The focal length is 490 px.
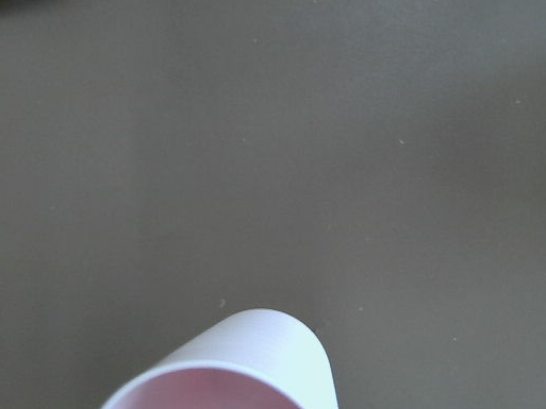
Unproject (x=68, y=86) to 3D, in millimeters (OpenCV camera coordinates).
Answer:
(-103, -60, 253)

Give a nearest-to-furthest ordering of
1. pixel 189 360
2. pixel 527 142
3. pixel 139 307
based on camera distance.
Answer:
pixel 189 360 < pixel 527 142 < pixel 139 307

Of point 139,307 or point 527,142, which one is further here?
point 139,307

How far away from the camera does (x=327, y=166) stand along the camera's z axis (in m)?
0.24

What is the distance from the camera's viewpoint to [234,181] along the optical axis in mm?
246

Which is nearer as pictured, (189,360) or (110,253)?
(189,360)

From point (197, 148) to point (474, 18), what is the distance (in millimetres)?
150

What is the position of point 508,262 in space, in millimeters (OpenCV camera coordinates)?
(114, 28, 235)

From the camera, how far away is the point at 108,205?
0.25m

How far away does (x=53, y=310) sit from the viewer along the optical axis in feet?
0.84

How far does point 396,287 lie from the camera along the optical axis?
240 mm

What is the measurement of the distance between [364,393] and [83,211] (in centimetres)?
16.7

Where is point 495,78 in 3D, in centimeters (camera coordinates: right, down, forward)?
(10.8, -6.2, 23.3)

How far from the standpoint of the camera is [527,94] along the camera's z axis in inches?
9.12

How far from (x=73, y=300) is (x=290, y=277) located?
11.0cm

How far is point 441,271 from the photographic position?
23.8 cm

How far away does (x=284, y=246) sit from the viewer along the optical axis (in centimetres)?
24.5

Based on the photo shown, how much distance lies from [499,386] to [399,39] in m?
0.18

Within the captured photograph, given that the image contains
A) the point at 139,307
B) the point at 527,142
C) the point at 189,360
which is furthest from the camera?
the point at 139,307

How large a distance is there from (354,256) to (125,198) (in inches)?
4.67

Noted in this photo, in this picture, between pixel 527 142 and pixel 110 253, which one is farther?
pixel 110 253

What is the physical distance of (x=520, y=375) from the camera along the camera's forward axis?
0.24 meters

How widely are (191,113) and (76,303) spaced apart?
0.11 m
